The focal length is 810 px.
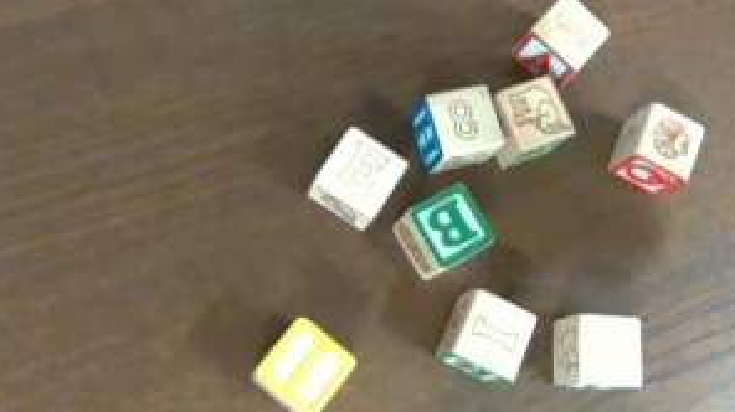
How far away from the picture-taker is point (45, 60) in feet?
1.201

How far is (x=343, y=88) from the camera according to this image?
0.390m

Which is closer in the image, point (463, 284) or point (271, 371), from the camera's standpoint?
point (271, 371)

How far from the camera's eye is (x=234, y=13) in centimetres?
38.9

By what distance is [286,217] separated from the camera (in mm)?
368

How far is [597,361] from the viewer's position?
0.347 meters

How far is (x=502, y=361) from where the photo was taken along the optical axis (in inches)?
13.32

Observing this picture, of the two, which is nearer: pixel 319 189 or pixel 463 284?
pixel 319 189

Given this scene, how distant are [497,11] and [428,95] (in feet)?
0.208

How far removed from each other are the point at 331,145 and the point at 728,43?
0.235m

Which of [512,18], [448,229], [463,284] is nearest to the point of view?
[448,229]

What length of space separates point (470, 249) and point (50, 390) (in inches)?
7.21

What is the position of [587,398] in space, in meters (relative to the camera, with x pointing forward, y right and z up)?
(0.373, 0.103, -0.090)

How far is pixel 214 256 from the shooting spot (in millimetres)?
358

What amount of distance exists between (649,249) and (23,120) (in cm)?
30.0

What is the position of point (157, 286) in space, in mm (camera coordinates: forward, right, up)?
(350, -90, -35)

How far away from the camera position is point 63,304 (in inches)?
13.42

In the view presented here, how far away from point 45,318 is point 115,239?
4.3 centimetres

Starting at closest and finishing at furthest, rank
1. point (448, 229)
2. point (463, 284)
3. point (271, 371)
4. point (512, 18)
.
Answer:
point (271, 371) → point (448, 229) → point (463, 284) → point (512, 18)

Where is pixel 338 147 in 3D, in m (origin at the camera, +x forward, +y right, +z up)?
(0.349, -0.012, 0.025)

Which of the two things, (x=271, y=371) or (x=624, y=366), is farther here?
(x=624, y=366)

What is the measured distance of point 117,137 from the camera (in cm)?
36.3
